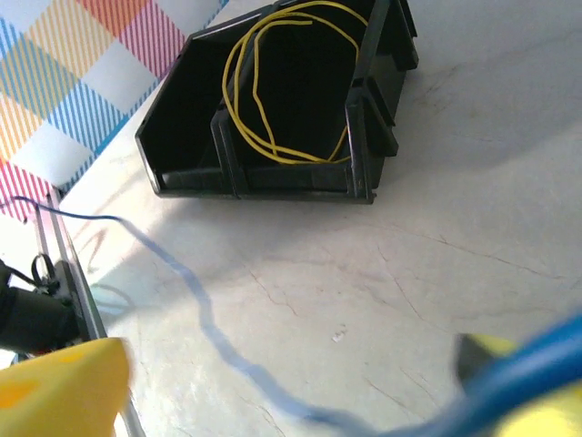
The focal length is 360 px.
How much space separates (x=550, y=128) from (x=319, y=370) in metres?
0.214

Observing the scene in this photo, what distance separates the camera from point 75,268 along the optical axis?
455mm

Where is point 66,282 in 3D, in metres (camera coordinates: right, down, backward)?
(-0.270, 0.077, -0.434)

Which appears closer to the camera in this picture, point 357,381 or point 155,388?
point 357,381

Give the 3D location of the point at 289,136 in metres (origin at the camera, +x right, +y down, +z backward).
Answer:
(0.003, -0.080, -0.342)

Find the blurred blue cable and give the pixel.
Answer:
[192, 282]

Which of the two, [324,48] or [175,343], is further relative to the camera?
[324,48]

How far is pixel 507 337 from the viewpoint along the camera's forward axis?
7.41 inches

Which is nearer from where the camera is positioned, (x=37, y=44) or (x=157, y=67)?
(x=37, y=44)

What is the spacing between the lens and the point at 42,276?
1.543 feet

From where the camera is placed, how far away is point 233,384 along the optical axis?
260 millimetres

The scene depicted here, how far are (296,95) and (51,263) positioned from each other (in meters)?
0.373

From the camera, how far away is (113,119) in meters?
0.625

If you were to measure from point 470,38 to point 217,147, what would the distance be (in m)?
0.227

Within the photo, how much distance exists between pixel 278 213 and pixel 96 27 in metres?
0.471

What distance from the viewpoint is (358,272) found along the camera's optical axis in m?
0.250

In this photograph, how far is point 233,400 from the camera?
25.4 centimetres

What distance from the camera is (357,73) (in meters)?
0.224
